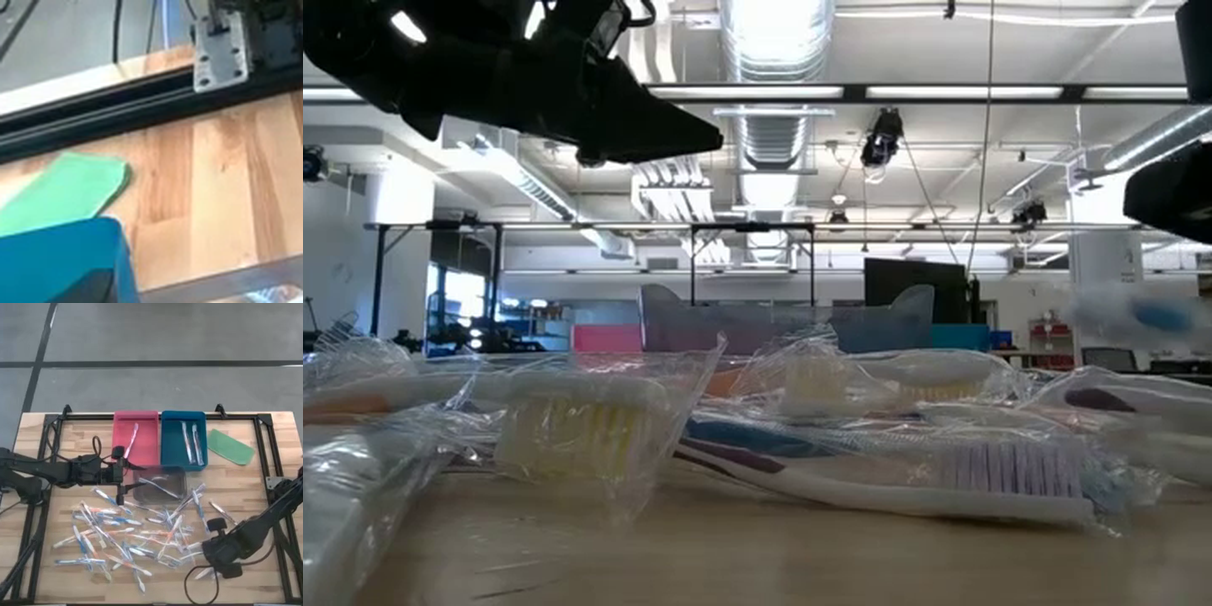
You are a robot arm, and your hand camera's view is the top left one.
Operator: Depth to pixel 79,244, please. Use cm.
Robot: It's 39.4 centimeters away.
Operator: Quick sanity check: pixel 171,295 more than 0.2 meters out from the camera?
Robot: yes
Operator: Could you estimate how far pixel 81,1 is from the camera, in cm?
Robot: It's roughly 418.0 centimeters from the lens.
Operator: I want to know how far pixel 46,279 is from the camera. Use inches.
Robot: 16.0 inches, roughly.
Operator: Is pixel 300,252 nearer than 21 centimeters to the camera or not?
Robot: no
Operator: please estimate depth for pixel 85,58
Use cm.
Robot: The depth is 332.6 centimeters.
